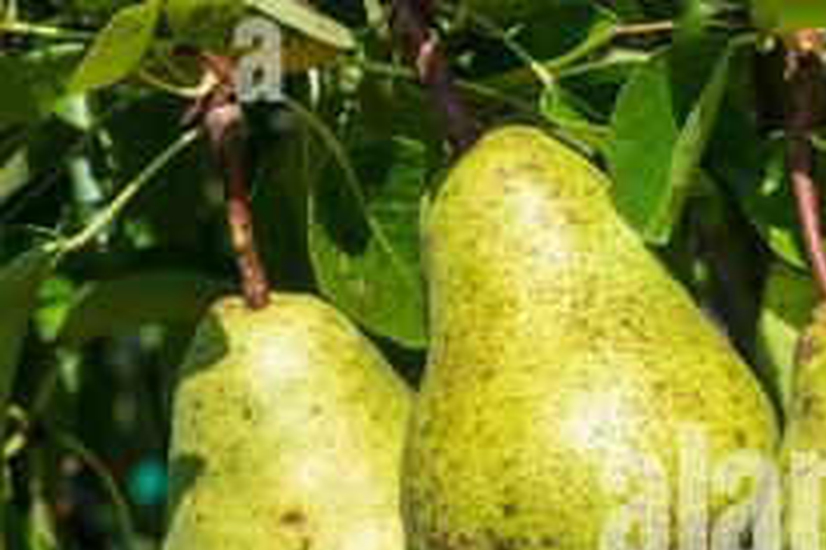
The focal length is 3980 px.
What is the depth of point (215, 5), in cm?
75.3
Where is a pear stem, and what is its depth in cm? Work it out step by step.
Pixel: (806, 152)
Edges: (799, 33), (820, 299)
Size in pixels = √((820 - 799)² + (299 - 33)²) = 267 px
Real size ≈ 5.3 cm
Depth = focal length · real size / size in pixels = 3980 · 5.3 / 267 = 79.0 cm
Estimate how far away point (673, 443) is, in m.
0.724
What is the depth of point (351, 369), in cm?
79.5
